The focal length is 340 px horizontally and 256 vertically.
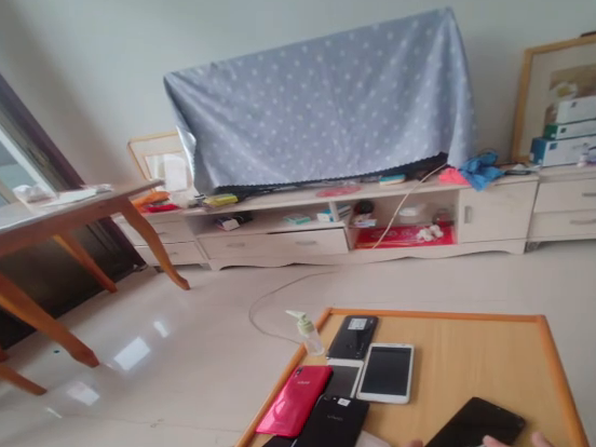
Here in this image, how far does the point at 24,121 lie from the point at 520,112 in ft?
8.76

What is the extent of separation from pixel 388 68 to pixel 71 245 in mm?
2132

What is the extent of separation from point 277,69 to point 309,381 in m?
1.79

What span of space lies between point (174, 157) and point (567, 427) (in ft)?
17.56

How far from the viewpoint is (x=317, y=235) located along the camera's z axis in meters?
1.93

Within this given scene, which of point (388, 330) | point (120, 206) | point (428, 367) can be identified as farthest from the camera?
point (120, 206)

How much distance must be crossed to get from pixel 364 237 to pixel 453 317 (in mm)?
1515

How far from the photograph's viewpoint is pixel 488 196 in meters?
1.63

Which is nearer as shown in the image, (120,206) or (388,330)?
(388,330)

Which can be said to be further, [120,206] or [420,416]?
[120,206]

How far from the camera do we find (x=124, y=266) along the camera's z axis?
2.81m

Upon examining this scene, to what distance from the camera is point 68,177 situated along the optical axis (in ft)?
8.39

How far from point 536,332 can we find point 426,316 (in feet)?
0.64

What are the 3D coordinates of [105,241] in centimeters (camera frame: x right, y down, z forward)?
(-137.4, 20.6, 272.0)

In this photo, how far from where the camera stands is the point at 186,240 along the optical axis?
92.63 inches

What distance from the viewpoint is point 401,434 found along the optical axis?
0.36m

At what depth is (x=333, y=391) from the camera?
45.4 centimetres

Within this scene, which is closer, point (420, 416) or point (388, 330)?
point (420, 416)

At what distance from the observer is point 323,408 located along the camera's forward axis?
42.1 centimetres

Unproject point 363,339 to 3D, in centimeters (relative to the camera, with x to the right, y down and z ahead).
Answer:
(12.0, 27.9, 58.1)

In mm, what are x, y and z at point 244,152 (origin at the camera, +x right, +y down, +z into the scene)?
(-256, -453, 2032)

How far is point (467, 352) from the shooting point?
1.636 feet

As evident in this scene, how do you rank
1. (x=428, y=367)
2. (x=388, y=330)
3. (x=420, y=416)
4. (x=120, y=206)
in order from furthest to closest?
1. (x=120, y=206)
2. (x=388, y=330)
3. (x=428, y=367)
4. (x=420, y=416)
